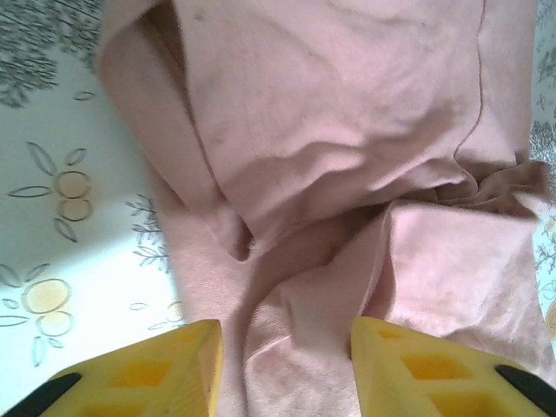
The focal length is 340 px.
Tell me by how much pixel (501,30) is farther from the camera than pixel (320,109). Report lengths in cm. 5.6 centimeters
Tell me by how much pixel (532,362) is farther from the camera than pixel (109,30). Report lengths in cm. 14.0 centimeters
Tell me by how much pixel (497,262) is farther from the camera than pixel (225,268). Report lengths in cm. 4.5 centimeters
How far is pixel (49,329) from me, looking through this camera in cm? 11.0 centimeters
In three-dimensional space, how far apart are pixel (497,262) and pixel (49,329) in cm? 20.9 centimeters
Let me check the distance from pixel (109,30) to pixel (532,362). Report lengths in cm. 32.6 centimeters
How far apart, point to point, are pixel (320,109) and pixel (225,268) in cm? 7.8 centimeters
